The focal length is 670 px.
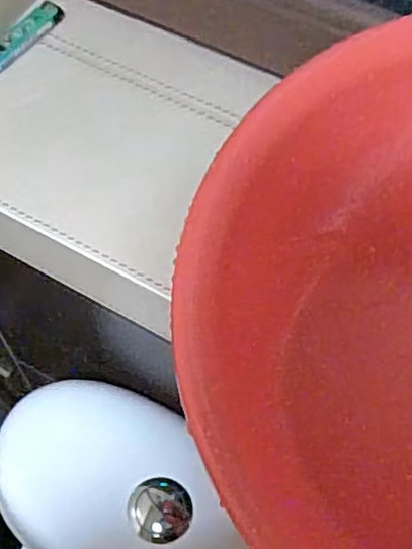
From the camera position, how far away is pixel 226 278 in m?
0.316

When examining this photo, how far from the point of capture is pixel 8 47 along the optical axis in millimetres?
540

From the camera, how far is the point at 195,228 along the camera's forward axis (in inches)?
12.63

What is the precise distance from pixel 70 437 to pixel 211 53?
355 mm

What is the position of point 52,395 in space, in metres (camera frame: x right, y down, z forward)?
(-0.146, 0.115, 0.622)

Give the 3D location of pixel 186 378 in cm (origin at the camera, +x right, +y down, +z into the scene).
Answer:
(-0.8, 4.4, 28.3)

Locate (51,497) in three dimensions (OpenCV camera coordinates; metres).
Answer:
(-0.143, 0.207, 0.596)

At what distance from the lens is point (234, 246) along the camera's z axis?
326 millimetres

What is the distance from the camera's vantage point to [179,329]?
11.57 inches

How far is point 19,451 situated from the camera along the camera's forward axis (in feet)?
1.958

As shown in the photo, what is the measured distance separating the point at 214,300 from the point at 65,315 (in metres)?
0.461

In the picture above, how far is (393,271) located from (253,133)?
0.143 metres

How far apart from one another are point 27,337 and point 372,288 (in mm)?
451

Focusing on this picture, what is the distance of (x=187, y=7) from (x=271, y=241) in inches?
10.76

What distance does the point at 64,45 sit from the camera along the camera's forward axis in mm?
553

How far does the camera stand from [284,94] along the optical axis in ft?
1.163

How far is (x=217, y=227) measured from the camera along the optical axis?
0.324 m

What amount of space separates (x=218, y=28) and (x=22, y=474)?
412mm
